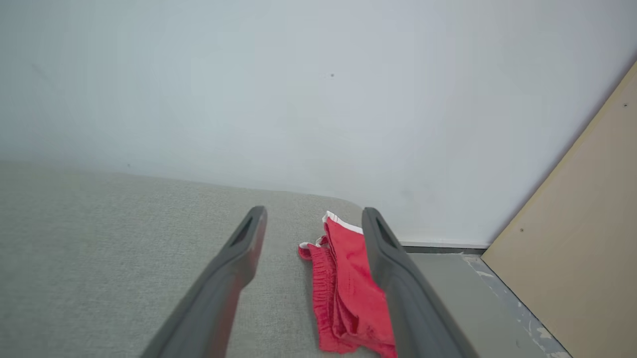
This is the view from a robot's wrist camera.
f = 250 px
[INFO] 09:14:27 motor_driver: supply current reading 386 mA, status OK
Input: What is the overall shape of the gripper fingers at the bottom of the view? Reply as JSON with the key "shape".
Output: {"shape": "long and tapered"}
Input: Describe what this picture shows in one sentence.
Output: A crumpled red cloth item with white trim lies on a grey surface in front of a pale wall, with two dark gripper fingers in the foreground and a beige board at the right.
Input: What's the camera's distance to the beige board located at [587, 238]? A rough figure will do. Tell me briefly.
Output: 0.72 m, roughly.
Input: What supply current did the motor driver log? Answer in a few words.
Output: 386 mA
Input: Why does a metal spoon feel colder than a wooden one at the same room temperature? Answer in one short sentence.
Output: Metal conducts heat away from your hand faster than wood does.
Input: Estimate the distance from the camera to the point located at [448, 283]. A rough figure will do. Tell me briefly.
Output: Close to 0.87 m.
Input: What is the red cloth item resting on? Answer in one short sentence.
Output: It is resting on a grey surface.
